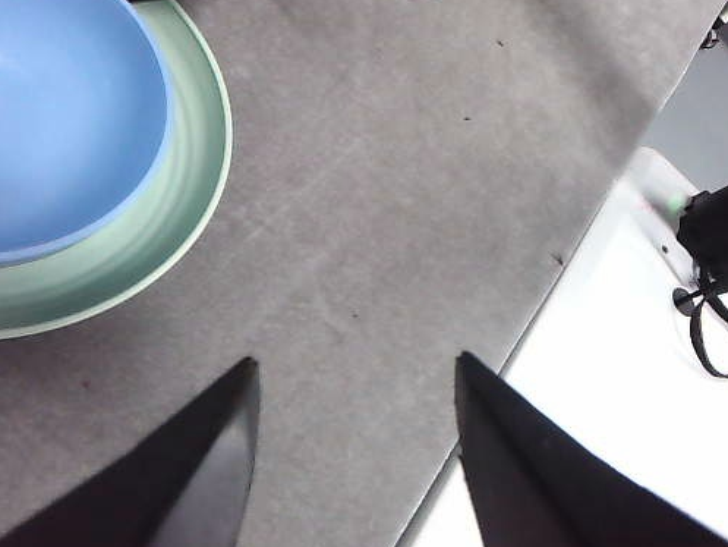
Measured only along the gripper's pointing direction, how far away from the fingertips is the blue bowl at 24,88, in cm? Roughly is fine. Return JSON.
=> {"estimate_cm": 19}
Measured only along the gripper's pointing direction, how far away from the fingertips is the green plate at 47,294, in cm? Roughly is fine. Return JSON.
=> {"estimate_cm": 13}
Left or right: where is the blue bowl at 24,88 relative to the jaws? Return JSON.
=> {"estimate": "left"}
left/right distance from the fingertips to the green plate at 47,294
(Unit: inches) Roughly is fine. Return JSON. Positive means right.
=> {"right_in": -5}
